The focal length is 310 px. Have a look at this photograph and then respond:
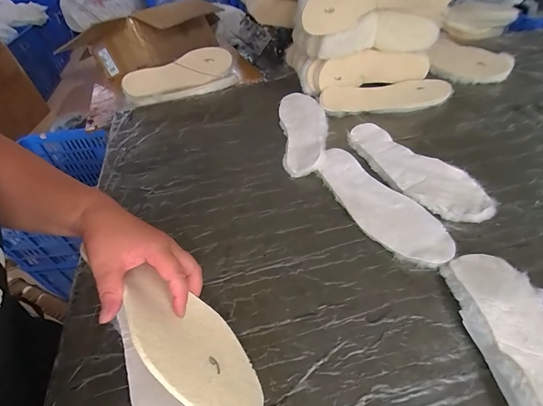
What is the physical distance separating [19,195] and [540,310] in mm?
553

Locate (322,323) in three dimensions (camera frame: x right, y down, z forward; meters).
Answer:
(0.061, 0.142, 0.363)

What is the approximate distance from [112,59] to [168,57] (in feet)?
0.909

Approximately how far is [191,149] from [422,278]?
0.482 meters

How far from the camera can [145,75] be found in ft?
2.505

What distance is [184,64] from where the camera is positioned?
780 millimetres

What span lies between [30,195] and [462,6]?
3.798 ft

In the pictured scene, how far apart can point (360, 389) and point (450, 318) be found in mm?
135

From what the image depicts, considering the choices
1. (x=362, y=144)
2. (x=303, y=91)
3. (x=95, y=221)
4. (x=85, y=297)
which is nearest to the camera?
(x=95, y=221)

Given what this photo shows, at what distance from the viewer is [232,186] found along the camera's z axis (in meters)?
0.548

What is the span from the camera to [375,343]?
13.52 inches

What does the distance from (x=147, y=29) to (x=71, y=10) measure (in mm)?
1545

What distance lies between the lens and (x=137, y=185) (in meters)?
0.566

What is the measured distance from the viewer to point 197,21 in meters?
1.443

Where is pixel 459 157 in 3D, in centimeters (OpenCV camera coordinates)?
(33.6, -8.2, 55.1)

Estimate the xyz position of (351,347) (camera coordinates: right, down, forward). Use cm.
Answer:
(8.8, 16.0, 34.1)

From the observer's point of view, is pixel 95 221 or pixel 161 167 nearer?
pixel 95 221

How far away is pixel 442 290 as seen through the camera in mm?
376

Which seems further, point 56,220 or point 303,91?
point 303,91

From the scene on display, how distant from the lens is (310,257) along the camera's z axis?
1.409 ft

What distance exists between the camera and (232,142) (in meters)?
0.643

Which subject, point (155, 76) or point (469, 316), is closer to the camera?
point (469, 316)

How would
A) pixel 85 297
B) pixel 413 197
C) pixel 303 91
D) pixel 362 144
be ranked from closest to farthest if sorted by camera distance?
1. pixel 85 297
2. pixel 413 197
3. pixel 362 144
4. pixel 303 91
